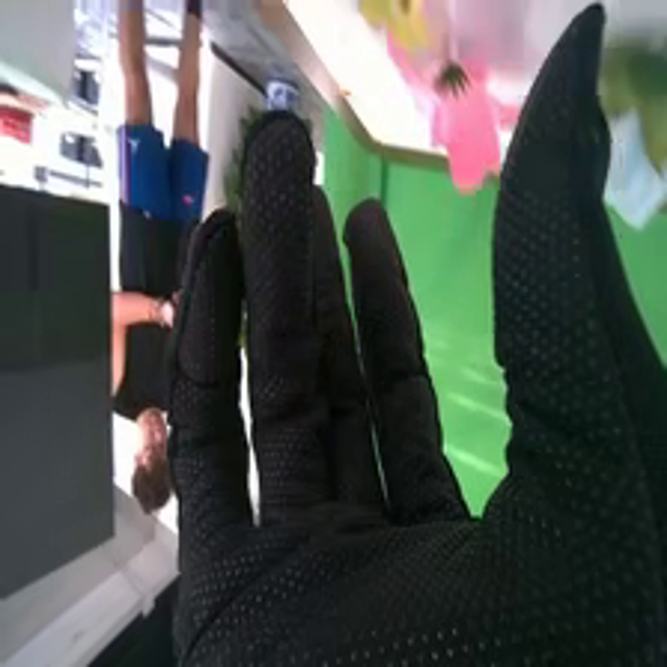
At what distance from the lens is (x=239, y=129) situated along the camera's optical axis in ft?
9.65

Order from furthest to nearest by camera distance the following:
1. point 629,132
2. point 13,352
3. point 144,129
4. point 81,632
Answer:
point 81,632 → point 144,129 → point 13,352 → point 629,132

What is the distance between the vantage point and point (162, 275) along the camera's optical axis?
1.61 metres

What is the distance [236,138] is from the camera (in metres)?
2.93

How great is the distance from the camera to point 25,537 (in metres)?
0.52

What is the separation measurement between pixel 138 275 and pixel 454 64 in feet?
5.51

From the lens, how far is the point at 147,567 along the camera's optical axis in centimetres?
293.5

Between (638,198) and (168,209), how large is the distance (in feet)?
5.78

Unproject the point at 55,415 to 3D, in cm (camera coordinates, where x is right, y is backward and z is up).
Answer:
(-45.5, -53.9, -7.7)

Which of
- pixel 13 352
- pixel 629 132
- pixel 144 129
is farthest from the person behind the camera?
pixel 144 129

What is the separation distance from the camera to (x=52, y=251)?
1.723ft

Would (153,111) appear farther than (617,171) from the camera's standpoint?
Yes

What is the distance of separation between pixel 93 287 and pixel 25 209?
10.7 centimetres

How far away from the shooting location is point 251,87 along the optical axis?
2971 mm

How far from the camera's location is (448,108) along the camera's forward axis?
0.549ft

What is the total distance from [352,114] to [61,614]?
3414 millimetres

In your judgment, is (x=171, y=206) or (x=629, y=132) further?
(x=171, y=206)

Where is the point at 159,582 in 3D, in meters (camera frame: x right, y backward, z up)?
(-1.527, -2.873, -1.215)

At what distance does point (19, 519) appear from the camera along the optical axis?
0.51m

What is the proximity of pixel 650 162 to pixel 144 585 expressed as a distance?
3461 millimetres

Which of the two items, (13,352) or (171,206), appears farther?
(171,206)

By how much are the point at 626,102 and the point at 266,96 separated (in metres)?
3.20

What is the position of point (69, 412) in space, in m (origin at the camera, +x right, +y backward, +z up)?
(-0.444, -0.555, -0.076)
